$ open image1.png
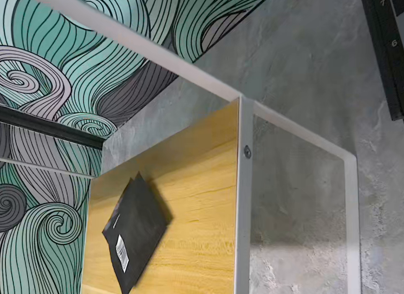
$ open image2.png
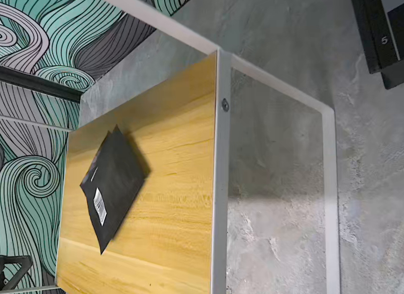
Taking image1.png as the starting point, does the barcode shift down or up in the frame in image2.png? Up
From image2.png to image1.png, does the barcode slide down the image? Yes
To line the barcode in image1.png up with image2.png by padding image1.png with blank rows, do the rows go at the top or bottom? Bottom
